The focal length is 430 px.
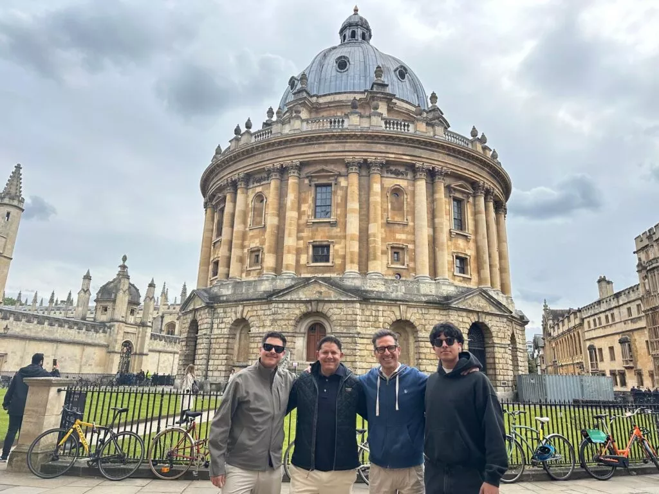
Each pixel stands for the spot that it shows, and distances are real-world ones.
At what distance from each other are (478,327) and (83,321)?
1500 inches

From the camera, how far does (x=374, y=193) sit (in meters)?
27.4

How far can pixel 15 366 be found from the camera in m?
38.2

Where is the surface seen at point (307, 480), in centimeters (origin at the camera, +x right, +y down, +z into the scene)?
(-22, 236, 435)

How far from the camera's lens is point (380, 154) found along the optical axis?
1101 inches

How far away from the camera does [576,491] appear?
7996 millimetres

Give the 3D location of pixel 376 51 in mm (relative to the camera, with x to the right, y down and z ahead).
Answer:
(4389, -18183, 39969)

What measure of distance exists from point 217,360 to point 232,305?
3472mm

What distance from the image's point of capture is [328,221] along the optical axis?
2764cm

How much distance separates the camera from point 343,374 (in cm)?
465

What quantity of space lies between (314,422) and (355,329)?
65.3 ft

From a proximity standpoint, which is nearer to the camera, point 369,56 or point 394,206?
point 394,206

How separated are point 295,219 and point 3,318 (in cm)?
2940

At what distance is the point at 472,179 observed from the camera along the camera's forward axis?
99.6 ft

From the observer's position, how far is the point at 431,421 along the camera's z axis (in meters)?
4.13

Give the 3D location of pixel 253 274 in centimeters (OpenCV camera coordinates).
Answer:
(-510, 183, 2883)

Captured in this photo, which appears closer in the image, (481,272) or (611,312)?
(481,272)

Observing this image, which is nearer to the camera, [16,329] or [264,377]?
[264,377]

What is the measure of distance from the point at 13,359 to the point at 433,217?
37.9 m

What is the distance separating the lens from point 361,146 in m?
27.9

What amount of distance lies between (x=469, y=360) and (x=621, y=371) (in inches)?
2103

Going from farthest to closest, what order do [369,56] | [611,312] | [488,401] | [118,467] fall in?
[611,312], [369,56], [118,467], [488,401]

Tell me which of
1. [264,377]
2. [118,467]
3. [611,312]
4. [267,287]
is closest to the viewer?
[264,377]
